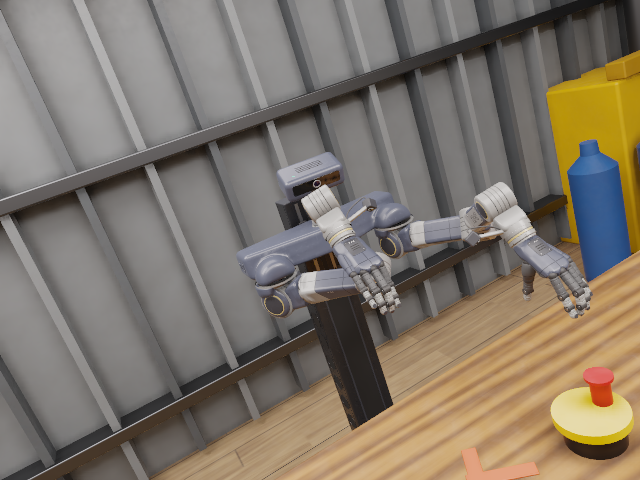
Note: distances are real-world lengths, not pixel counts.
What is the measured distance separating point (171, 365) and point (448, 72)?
7.661 feet

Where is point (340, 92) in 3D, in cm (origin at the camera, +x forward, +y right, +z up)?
(263.9, 10.8, 78.0)

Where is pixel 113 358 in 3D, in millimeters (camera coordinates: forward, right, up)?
(2475, -1024, -587)

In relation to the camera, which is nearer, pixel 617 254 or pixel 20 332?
pixel 20 332

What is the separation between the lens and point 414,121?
9.871ft

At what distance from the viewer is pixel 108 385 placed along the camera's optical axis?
248.3 centimetres

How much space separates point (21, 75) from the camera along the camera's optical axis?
205.6cm

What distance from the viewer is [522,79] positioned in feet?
10.869

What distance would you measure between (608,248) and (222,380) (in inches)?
89.77

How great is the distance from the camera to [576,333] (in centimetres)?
124.8

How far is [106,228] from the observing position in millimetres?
2376

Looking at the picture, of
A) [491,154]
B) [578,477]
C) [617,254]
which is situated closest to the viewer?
[578,477]

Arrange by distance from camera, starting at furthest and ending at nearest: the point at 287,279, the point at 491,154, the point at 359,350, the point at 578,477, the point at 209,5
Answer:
the point at 491,154
the point at 209,5
the point at 359,350
the point at 287,279
the point at 578,477

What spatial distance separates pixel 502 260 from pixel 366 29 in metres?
1.711

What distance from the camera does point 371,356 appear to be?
1801 mm

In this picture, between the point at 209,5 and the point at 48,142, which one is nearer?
the point at 48,142

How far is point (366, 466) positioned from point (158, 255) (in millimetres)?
1747

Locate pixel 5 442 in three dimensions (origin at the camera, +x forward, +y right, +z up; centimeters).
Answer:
(232.6, -146.5, -94.4)

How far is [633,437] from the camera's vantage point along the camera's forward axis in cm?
91.5

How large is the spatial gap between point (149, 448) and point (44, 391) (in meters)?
0.611

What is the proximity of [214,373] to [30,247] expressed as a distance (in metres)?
1.082

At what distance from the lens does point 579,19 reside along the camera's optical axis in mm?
3449

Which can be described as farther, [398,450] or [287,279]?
[287,279]
